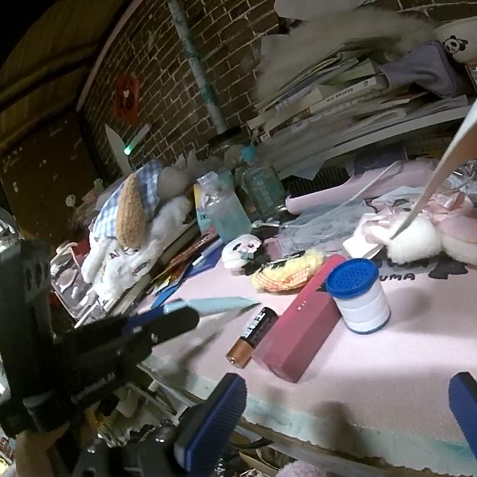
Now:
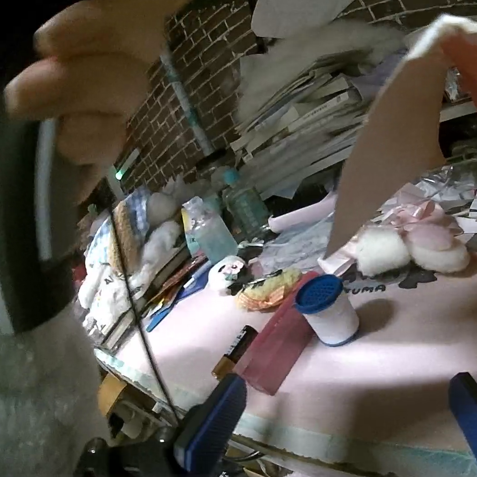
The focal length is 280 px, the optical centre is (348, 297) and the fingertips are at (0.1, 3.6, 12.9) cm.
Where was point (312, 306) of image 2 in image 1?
[345, 290]
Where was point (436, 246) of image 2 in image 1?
[468, 238]
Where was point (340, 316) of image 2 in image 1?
[371, 302]
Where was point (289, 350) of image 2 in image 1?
[315, 335]
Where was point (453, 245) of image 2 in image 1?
out of view
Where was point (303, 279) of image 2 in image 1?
[328, 262]
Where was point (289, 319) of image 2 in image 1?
[315, 302]
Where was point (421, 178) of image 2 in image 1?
[452, 171]
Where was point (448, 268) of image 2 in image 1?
out of view
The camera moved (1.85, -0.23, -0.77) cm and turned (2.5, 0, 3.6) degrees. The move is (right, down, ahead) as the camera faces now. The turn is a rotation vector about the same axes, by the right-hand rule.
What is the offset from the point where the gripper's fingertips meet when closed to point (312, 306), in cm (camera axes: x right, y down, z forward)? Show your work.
In image 1: (345, 290)
Lens distortion: small
With the camera's turn undone = (345, 290) rotated by (-2.5, 0, -3.6) degrees = (345, 302)
Disparity in x = 345 − 312 = 33 px
Pixels from centre = 345 − 348 = -3 px
Depth = (focal length × move right − pixels from centre × move ahead) / disparity = (280 × 1.85 − (-3) × (-0.77)) / 33 = (518 − 2.31) / 33 = 515.69 / 33 = 15.6 cm
Right of the camera = (x − centre x) × depth / focal length = (312 − 348) × 15.6 / 280 = -2.0 cm
Down from the camera = (y − centre y) × depth / focal length = (306 − 297) × 15.6 / 280 = 0.5 cm
Offset = (right, down, depth) − fingertips = (-2.0, 0.5, 15.6) − (0.1, 3.6, 12.9) = (-2.1, -3.1, 2.7) cm
If I closed now, would that point be between the fingertips? no
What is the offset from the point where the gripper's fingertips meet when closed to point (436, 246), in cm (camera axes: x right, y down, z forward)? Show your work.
In image 1: (468, 238)
Lens distortion: too large to triangulate
Depth by eye ≈ 17.6 cm
Right of the camera ≈ 5.8 cm
Down from the camera ≈ -3.4 cm
Offset = (right, down, depth) − fingertips = (5.8, -3.4, 17.6) − (0.1, 3.6, 12.9) = (5.7, -7.0, 4.7) cm
If I closed now, would that point be between the fingertips? no
